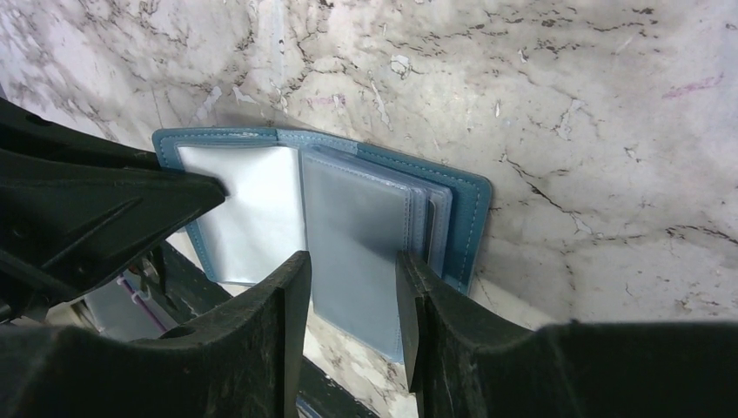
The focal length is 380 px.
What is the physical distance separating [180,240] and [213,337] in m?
0.294

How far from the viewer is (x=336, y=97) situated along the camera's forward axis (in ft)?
0.514

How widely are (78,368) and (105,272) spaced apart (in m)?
0.176

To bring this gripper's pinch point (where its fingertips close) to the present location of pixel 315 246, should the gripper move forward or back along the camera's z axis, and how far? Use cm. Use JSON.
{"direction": "forward", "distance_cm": 3.5}

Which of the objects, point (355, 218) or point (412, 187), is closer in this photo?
point (412, 187)

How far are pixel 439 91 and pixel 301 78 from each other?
0.217 ft

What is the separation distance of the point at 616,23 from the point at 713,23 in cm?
1.9

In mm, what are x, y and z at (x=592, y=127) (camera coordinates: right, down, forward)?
(62, -24, 105)

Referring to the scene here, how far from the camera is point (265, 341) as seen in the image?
0.273 ft

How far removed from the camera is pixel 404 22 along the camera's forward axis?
0.413ft

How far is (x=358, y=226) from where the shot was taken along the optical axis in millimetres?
161

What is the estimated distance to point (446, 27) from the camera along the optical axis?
0.118 m

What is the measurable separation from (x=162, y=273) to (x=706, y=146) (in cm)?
42.2

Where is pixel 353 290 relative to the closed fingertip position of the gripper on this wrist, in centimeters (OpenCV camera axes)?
(-0.2, 1.9, 3.2)

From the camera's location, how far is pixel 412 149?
0.474ft

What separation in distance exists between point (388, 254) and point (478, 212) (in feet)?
0.137

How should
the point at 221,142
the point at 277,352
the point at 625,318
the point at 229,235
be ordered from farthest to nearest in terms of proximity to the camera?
1. the point at 229,235
2. the point at 221,142
3. the point at 625,318
4. the point at 277,352

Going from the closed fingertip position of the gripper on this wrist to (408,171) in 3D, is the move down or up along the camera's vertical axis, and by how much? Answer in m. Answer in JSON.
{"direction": "up", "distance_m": 0.034}

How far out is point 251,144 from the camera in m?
0.178

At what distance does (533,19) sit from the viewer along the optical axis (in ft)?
0.339

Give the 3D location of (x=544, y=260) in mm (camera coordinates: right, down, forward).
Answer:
(60, 17, 130)

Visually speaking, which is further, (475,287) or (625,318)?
(475,287)

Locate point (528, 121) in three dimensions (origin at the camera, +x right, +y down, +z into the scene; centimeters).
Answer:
(4.8, -2.8, 11.5)

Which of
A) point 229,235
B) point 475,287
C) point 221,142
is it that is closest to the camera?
point 475,287

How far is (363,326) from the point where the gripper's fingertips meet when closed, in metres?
0.056

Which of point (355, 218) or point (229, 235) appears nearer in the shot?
point (355, 218)

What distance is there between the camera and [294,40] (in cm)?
15.7
